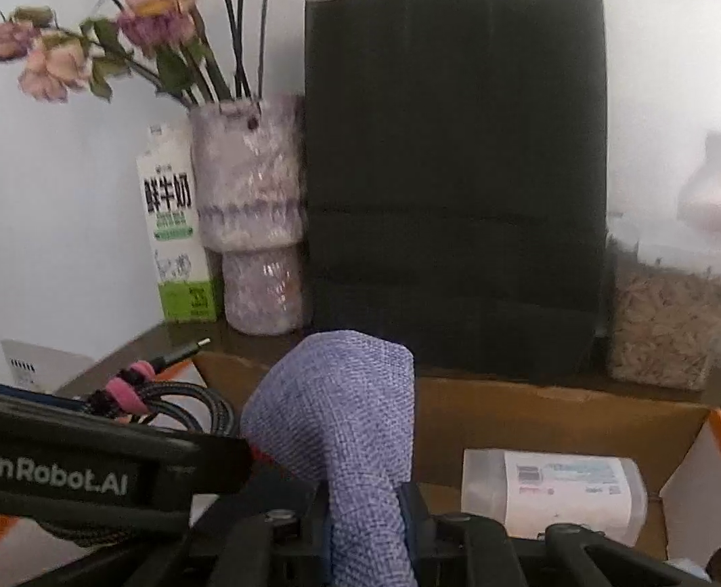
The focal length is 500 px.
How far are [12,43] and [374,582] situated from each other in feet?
2.032

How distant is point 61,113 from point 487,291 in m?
0.728

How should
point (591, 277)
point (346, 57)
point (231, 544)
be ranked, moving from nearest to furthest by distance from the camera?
point (231, 544) → point (591, 277) → point (346, 57)

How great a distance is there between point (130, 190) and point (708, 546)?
2.497 ft

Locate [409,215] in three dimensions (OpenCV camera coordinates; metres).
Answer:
(0.040, -0.064, 0.412)

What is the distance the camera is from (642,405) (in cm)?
23.0

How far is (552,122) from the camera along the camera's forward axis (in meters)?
0.335

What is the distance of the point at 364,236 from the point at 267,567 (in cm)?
37.3

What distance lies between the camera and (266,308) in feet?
1.656

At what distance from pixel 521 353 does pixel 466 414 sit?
6.10 inches

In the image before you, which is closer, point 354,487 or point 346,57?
point 354,487

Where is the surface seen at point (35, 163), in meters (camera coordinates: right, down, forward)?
(-0.583, -0.259, 0.758)

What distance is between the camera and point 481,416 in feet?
0.864

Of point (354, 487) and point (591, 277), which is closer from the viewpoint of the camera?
point (354, 487)

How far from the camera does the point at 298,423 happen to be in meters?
0.153

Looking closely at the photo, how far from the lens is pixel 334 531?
99 millimetres

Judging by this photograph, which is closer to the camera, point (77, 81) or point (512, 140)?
point (512, 140)

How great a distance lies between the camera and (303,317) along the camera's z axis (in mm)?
522

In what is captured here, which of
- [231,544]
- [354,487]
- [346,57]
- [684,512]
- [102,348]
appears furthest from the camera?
[102,348]

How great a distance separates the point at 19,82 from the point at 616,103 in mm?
560

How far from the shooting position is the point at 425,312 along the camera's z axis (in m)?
0.429

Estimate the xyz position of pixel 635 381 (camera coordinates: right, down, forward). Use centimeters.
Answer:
(23.2, 6.7, 37.4)

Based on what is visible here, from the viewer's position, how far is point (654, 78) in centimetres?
37.9
